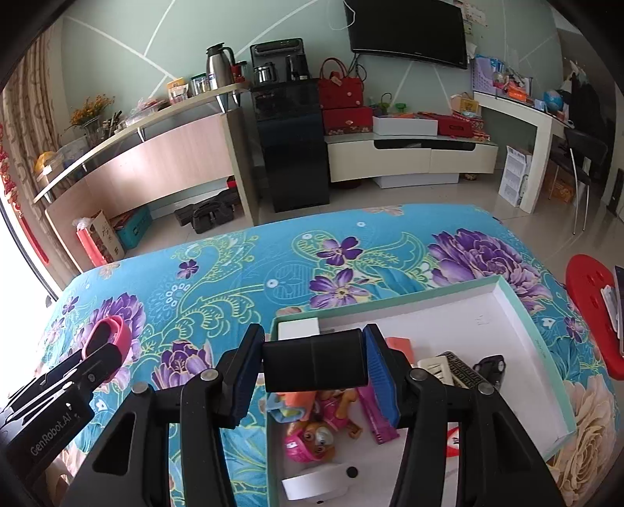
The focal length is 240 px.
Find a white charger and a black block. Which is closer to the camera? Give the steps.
White charger: pixel (298, 327), depth ~ 23.8 cm
Black block: pixel (314, 364), depth ~ 10.0 cm
Depths: 10.0 < 23.8
Closer to the camera: black block
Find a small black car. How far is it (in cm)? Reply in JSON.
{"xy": [490, 364], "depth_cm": 16.0}
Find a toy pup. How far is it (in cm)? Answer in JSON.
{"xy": [316, 432], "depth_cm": 15.2}
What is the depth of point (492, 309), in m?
0.234
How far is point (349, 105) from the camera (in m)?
1.145
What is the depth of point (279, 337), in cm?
23.3
